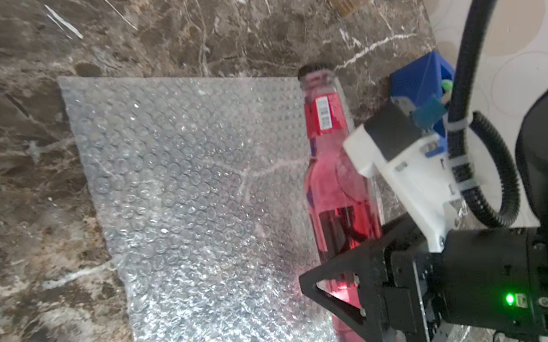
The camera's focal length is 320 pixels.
Q1. i need the depth for the spot at [222, 271]
Round it.
A1. Roughly 24 cm.

Q2. Could you check which is nearer to the camera, the spot at [231, 183] or the spot at [228, 323]?
A2. The spot at [228, 323].

Q3. From where this photo was taken, how far away is the spot at [231, 314]? Round it.
A3. Roughly 24 cm.

Q4. Of the spot at [546, 220] and the spot at [380, 270], which lies nearer to the camera?
A4. The spot at [546, 220].

Q5. distance from camera to the spot at [174, 241]? Round it.
A5. Roughly 23 cm.

Q6. Distance of the spot at [231, 183] relative to the spot at [231, 314]? Round it.
A6. Roughly 10 cm.

